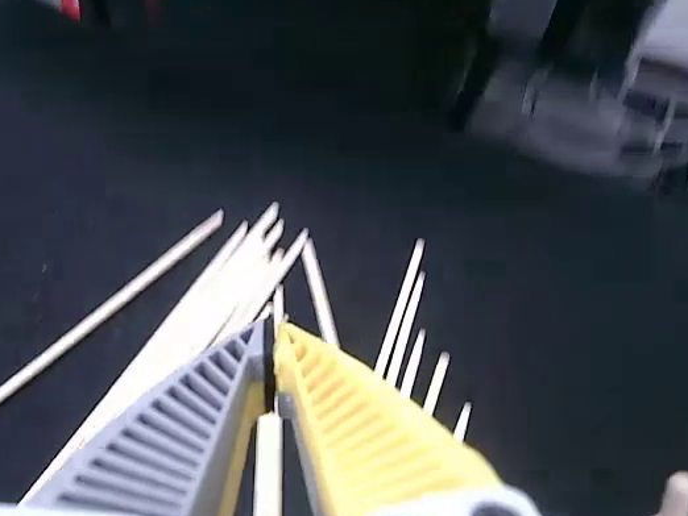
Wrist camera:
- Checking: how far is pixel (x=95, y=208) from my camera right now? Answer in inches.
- Looks like 14.8 in.
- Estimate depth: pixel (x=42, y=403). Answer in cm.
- About 30.6 cm from the camera.
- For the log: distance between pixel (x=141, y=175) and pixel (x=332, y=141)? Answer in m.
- Roughly 0.138 m.
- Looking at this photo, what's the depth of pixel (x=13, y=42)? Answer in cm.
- About 44.5 cm.
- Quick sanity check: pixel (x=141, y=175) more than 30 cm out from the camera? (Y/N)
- Y
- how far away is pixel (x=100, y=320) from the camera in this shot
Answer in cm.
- I'd say 33.5 cm.
